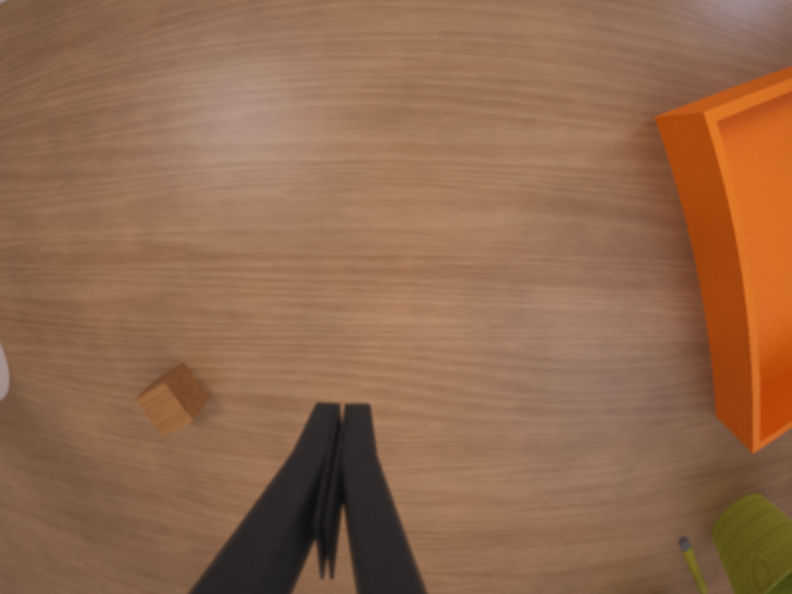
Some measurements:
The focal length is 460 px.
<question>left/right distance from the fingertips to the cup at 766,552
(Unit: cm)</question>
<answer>Right by 30.8 cm.</answer>
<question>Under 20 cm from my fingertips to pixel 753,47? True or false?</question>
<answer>False.</answer>
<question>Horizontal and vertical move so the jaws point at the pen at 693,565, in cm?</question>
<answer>Right by 29.9 cm; down by 26.9 cm.</answer>
